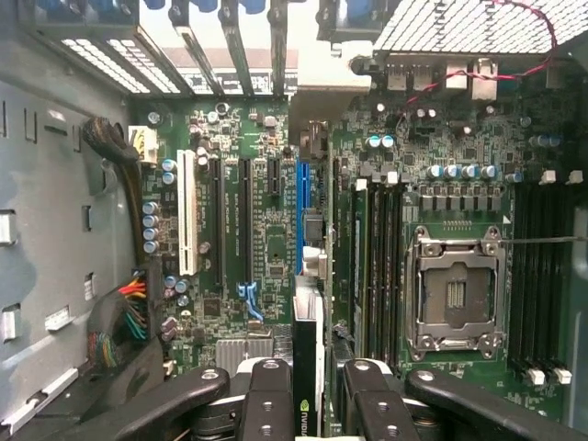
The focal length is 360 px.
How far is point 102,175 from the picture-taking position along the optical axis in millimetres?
217

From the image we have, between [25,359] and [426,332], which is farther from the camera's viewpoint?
[426,332]

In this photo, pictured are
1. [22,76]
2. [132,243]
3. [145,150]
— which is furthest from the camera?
[132,243]

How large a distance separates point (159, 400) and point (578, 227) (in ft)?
1.019

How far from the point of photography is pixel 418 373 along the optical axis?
101 millimetres

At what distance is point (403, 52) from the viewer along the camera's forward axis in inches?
8.82

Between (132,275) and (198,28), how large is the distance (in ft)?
0.521

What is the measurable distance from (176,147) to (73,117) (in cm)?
7.7

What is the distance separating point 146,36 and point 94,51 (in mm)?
33

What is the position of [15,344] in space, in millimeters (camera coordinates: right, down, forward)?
(-113, 49, 146)

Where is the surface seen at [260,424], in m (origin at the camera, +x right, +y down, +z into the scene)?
(-0.007, 0.042, 0.077)

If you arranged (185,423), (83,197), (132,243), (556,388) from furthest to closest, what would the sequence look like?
(556,388) > (132,243) > (83,197) > (185,423)

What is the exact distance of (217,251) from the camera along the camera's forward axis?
0.840 ft

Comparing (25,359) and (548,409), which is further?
(548,409)

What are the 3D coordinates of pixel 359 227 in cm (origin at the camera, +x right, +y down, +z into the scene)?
(4.5, 0.2, 24.6)

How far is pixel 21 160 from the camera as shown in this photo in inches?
5.89

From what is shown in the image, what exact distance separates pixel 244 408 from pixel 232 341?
0.188m

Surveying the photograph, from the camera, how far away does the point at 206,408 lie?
9.3cm

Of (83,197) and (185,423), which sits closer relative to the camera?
(185,423)

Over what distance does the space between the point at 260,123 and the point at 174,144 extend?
6.3cm

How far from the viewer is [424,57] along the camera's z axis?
229 millimetres

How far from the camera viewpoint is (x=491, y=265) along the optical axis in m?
0.267

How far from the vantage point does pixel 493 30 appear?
0.634 feet
